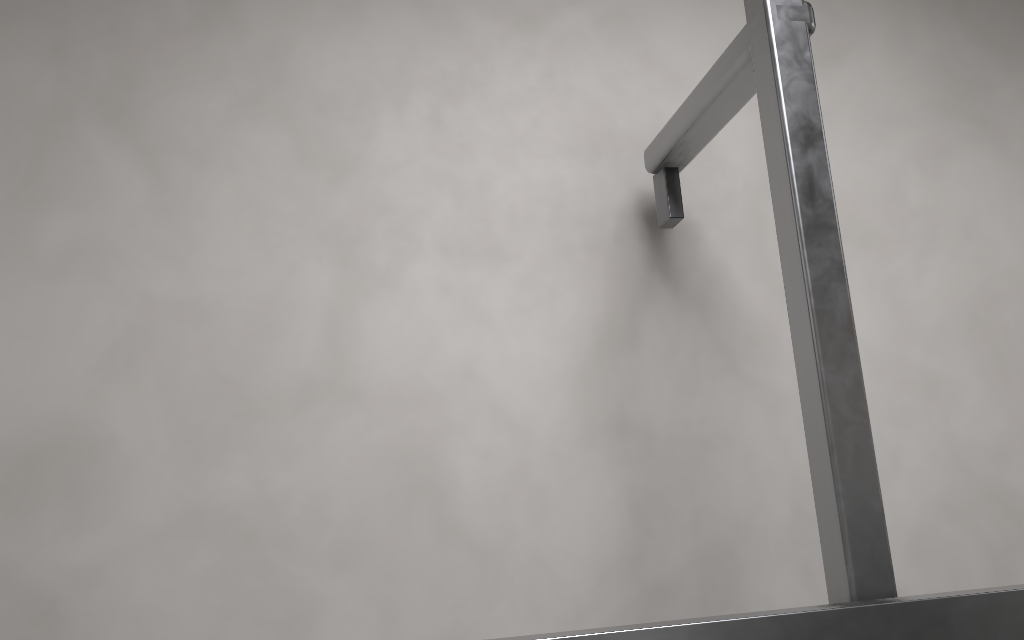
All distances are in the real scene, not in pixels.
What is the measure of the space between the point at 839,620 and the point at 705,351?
1032mm

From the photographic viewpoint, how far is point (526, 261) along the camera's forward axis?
2.22 metres

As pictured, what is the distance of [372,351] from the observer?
6.907 ft

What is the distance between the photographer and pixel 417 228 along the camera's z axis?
219.1 cm

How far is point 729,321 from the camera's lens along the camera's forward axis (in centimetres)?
228.6

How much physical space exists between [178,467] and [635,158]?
1350mm

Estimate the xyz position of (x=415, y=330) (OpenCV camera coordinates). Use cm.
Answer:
(-23.1, 2.5, 213.5)

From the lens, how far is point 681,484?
216.9 centimetres

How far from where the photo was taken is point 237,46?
221.0 centimetres

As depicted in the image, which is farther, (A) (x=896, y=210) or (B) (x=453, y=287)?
(A) (x=896, y=210)

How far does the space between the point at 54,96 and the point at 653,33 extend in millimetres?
1521

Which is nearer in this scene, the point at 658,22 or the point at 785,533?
the point at 785,533

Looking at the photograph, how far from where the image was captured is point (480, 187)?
2.24 m

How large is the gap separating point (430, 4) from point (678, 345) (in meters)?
1.09

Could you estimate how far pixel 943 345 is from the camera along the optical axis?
2382 millimetres

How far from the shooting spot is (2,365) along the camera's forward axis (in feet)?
6.41

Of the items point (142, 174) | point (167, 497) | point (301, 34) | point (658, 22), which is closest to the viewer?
point (167, 497)

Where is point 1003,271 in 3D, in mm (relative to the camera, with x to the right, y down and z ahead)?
(1358, -134, 2466)

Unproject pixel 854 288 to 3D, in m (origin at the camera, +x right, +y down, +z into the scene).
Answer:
(0.910, -0.084, 2.371)

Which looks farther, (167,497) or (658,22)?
(658,22)

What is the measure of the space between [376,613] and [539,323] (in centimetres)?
77.1

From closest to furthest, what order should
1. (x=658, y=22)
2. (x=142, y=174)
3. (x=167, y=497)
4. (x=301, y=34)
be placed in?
(x=167, y=497) → (x=142, y=174) → (x=301, y=34) → (x=658, y=22)

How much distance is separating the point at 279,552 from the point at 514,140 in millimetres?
1149
